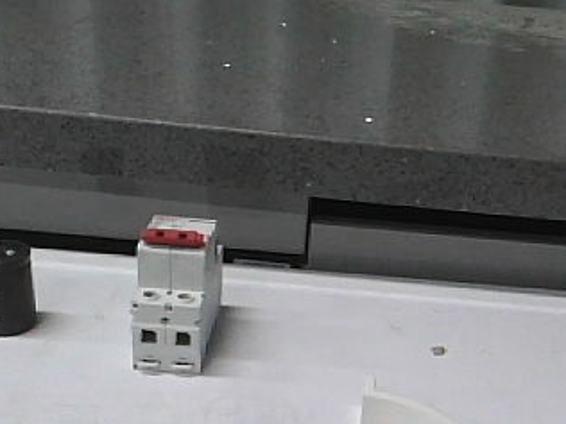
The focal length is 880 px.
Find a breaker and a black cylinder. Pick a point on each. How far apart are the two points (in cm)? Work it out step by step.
Breaker: at (176, 301), depth ≈ 45.3 cm
Black cylinder: at (0, 263), depth ≈ 46.5 cm
Gap across the image ≈ 9.6 cm
Depth gap = 46.5 - 45.3 = 1.2 cm
Distance = √(gap across the image² + depth gap²) = √(9.6² + 1.2²) = 9.7 cm
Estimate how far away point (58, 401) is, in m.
0.441
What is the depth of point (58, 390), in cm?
44.8
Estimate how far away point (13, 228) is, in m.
0.586
